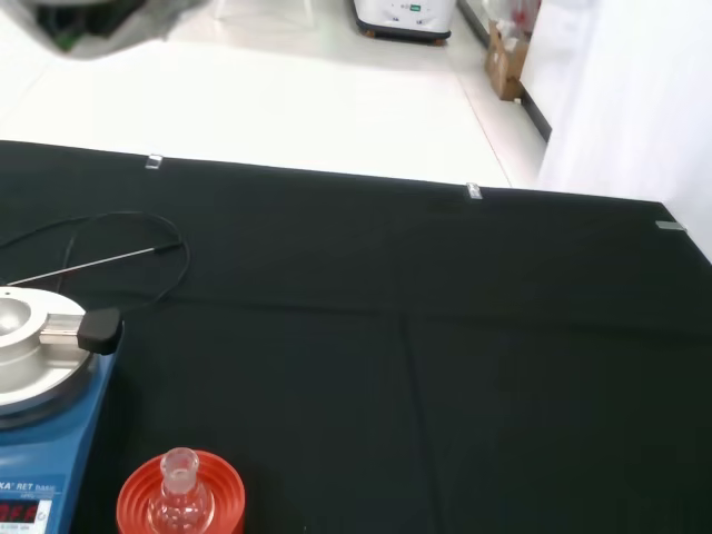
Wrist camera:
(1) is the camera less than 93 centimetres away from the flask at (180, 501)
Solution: Yes.
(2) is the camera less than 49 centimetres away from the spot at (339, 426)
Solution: No.
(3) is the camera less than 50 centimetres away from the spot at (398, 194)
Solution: No.
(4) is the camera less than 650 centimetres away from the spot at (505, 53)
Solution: Yes.
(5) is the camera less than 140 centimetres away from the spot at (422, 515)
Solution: Yes.
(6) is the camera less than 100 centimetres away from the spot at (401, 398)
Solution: Yes.
